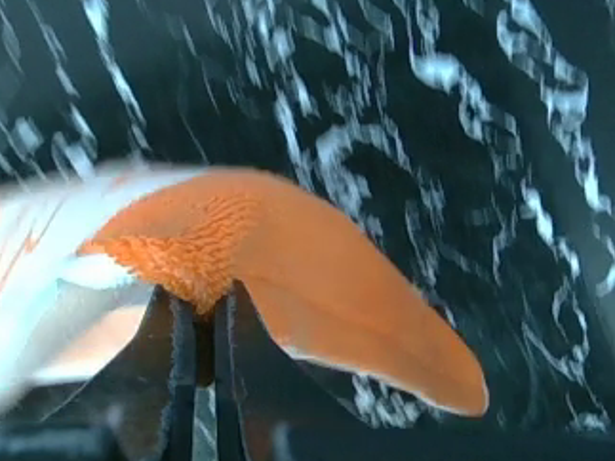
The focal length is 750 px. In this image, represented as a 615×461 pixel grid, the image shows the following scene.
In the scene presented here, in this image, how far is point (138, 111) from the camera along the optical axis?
49.9 centimetres

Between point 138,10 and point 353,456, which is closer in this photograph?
point 353,456

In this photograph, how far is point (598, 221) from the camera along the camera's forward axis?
45.7cm

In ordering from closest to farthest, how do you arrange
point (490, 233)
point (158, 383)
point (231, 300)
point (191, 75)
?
point (158, 383) < point (231, 300) < point (490, 233) < point (191, 75)

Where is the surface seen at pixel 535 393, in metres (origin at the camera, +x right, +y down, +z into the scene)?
(0.130, 0.093, 0.452)

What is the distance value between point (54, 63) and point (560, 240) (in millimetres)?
355

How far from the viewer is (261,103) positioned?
0.489m

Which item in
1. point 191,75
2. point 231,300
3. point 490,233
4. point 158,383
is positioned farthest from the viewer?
point 191,75

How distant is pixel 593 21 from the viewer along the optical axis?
0.469 m

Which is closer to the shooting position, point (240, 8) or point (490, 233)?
point (490, 233)

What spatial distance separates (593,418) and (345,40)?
269 mm

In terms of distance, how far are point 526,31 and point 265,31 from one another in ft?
0.537

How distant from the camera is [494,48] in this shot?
1.557 feet

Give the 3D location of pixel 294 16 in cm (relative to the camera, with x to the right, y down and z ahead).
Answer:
(-0.9, -14.2, 49.3)

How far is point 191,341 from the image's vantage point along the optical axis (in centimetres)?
11.1

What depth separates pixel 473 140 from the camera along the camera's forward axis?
47.0cm

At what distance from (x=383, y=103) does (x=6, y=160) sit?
0.264 m

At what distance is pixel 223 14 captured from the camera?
0.499 meters

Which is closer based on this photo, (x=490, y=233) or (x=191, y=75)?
(x=490, y=233)

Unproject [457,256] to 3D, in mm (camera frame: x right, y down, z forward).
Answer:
(89, 15, 464)

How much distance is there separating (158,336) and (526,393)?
380 mm

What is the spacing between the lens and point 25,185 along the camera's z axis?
503mm

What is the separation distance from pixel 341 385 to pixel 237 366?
374 millimetres
